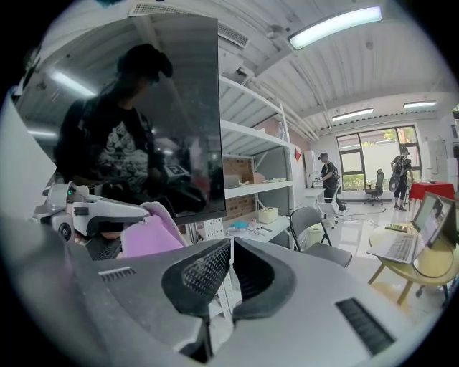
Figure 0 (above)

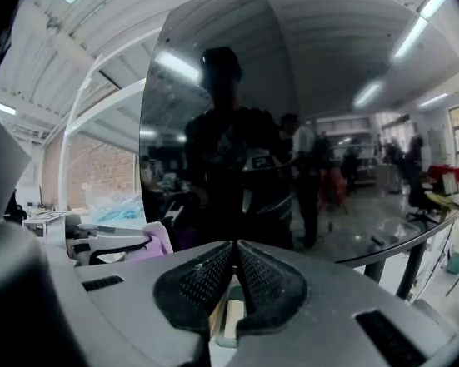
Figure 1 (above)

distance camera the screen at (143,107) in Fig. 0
14.2 cm.
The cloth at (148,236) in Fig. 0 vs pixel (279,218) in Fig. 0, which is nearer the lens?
The cloth at (148,236) in Fig. 0.
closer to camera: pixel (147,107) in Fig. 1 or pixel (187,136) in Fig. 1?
Pixel (187,136) in Fig. 1.
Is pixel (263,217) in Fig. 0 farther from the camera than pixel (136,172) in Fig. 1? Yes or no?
Yes.
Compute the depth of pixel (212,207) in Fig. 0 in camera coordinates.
20.9 cm.
